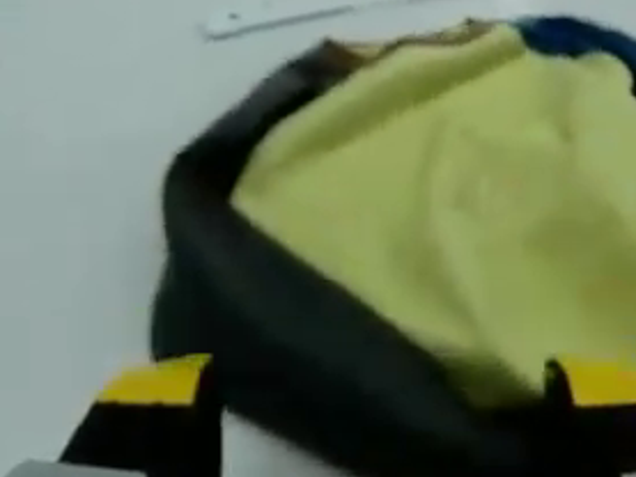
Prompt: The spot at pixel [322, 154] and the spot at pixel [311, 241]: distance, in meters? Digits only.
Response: 0.057

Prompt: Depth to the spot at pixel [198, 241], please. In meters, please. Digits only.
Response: 0.166

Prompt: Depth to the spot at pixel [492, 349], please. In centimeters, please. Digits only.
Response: 13.8

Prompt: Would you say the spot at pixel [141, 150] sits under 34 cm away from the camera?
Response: yes

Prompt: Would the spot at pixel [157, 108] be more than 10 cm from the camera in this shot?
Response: yes

